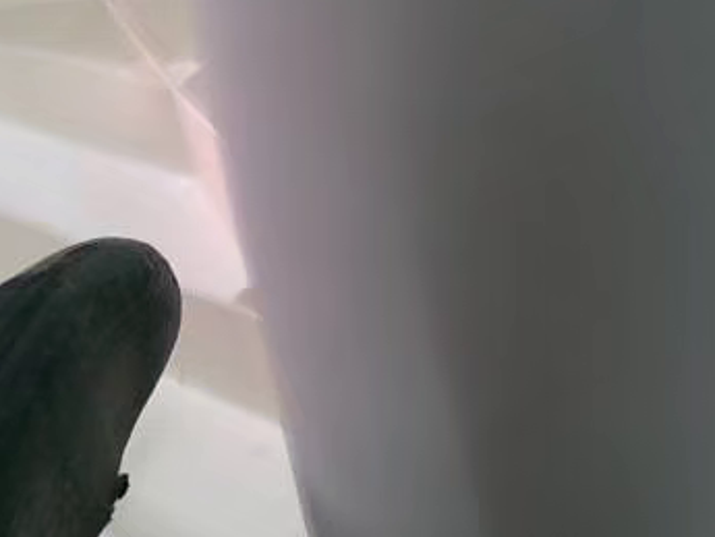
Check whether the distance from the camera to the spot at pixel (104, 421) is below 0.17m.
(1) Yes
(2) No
(1) Yes

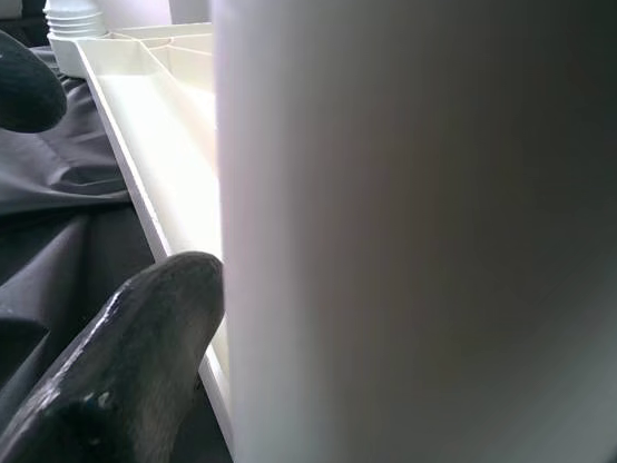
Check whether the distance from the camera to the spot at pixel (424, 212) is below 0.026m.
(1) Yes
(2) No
(2) No

